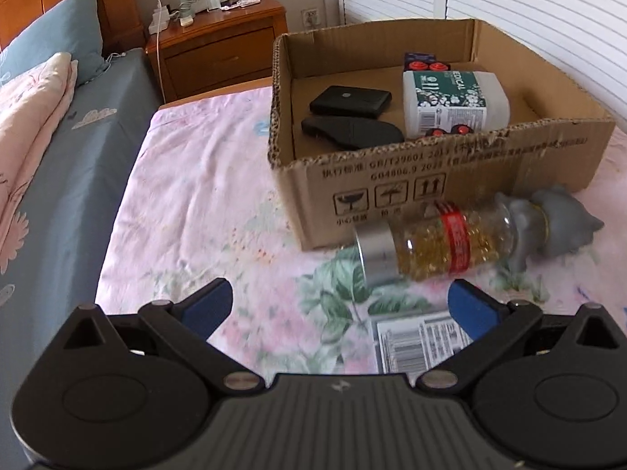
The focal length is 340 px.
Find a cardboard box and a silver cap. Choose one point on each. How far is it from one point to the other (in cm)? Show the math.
Cardboard box: at (556, 136), depth ≈ 18.4 cm
Silver cap: at (375, 242), depth ≈ 18.1 cm
Difference in the image plane ≈ 13.9 cm
Depth difference = 18.4 − 18.1 = 0.3 cm
Straight-line distance = √(difference in the image plane² + depth difference²) = √(13.9² + 0.3²) = 13.9 cm
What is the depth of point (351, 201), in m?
0.195
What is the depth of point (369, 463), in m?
0.041
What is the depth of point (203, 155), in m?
0.316
